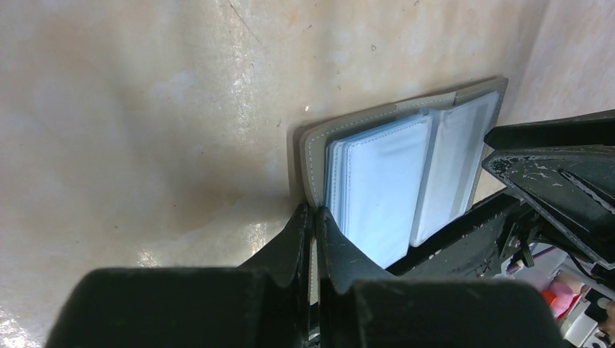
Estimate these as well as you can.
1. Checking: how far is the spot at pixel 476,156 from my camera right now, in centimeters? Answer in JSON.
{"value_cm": 21}
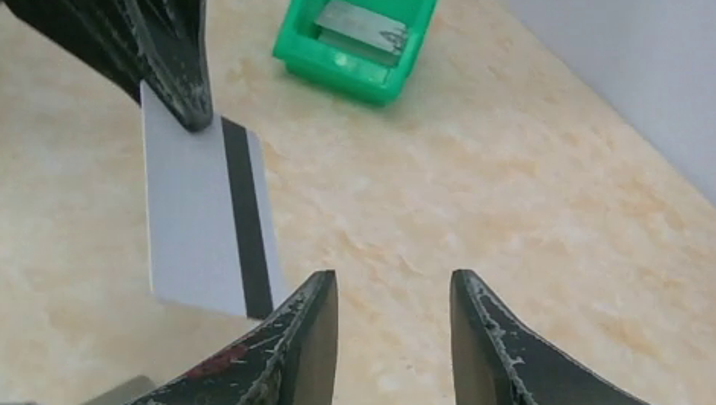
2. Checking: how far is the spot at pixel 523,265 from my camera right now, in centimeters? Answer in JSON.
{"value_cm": 52}
